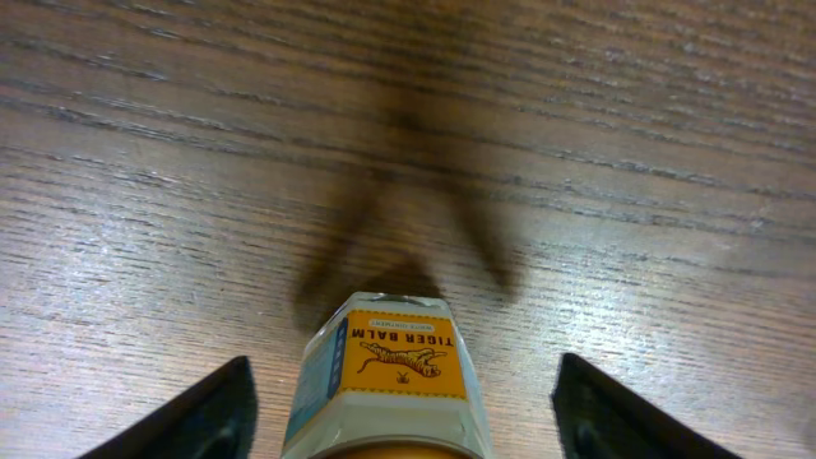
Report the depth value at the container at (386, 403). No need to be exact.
7 cm
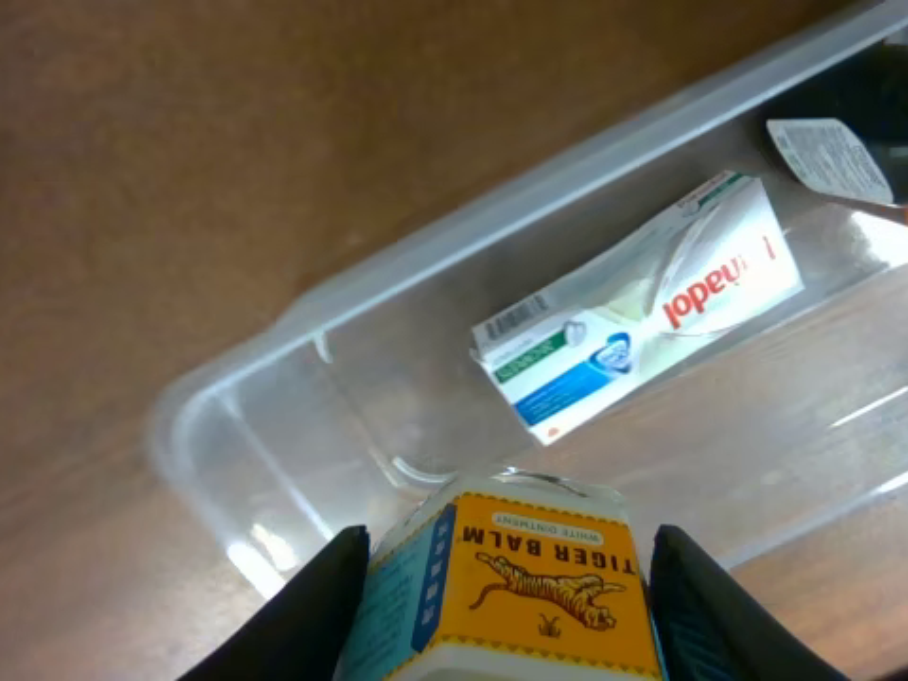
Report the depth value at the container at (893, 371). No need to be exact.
29 cm
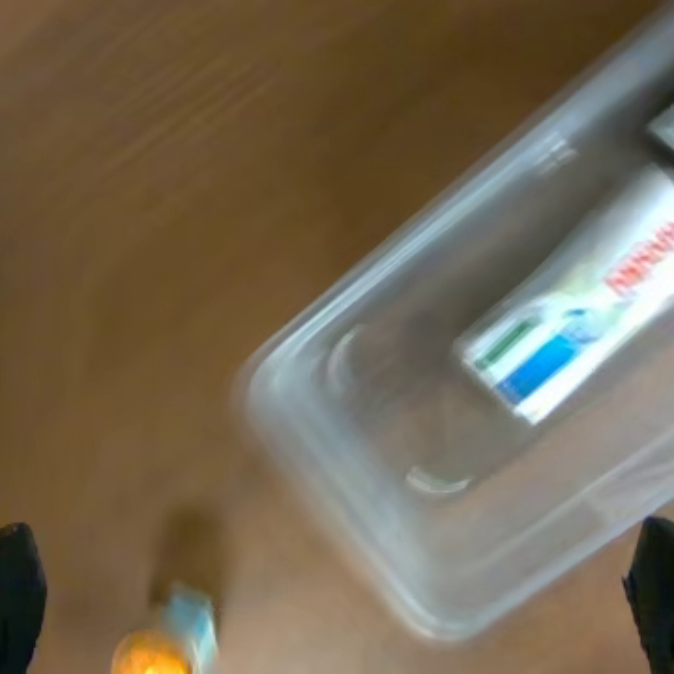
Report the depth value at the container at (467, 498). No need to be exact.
32 cm
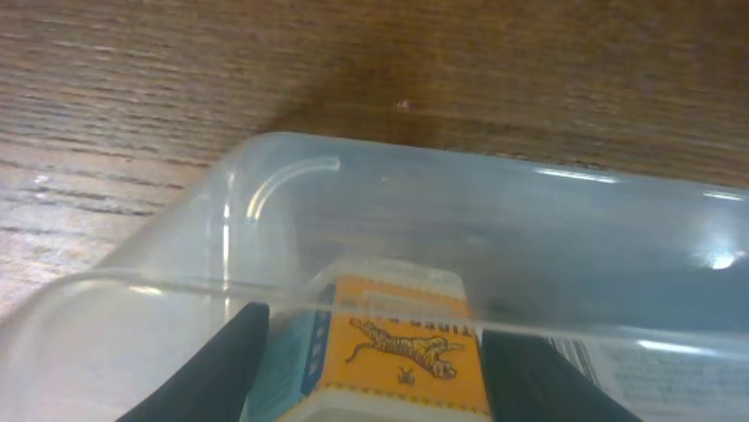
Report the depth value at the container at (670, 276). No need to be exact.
13 cm
